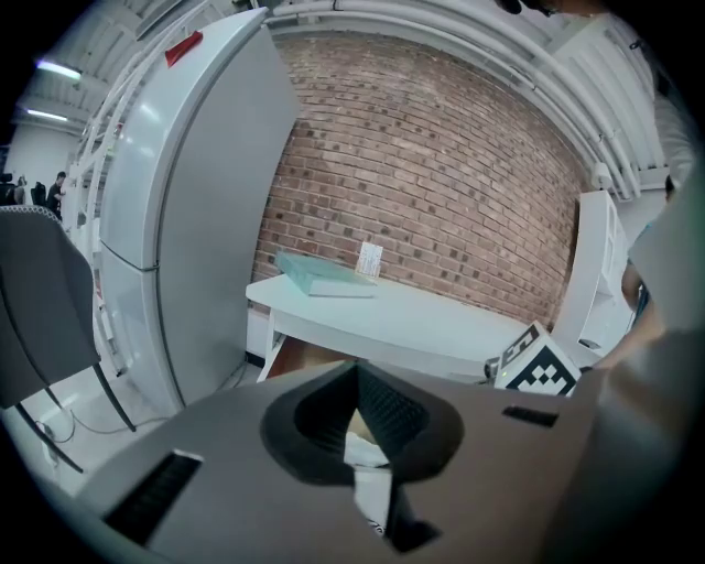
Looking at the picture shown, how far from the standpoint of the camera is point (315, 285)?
0.913 feet

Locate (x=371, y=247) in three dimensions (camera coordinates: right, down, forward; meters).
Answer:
(0.076, -0.147, 0.679)

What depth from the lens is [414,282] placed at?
0.809 meters

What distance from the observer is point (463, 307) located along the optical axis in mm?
629

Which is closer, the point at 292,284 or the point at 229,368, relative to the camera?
the point at 292,284

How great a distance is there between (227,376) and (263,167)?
1.005m

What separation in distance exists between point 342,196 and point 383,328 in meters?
0.698

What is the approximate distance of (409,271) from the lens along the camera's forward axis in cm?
79.9

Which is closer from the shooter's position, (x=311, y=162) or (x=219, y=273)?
(x=219, y=273)

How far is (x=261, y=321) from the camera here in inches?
32.38

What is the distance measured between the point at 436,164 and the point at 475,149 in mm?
296

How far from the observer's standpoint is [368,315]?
0.276 meters

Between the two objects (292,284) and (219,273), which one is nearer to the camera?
(292,284)

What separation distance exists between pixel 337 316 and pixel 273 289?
0.119m

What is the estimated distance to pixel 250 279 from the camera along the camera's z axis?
29.48 inches

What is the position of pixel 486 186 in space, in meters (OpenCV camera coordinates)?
(0.729, -0.527, 0.692)

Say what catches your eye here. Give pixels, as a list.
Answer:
- tall grey cabinet [188,220]

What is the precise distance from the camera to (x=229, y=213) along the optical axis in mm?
484
